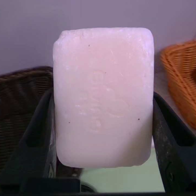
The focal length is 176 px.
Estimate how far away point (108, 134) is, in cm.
11.2
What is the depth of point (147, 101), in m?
0.11
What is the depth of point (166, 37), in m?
0.33
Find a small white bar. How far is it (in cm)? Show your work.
Location: (103, 98)
Edge pixels: (103, 27), (105, 167)
Size in the image = sqrt((105 - 103)^2 + (167 - 27)^2) = 140 px
Real size: about 8.9 cm
Depth = focal length * real size / size in the image = 176 * 8.9 / 140 = 11.2 cm
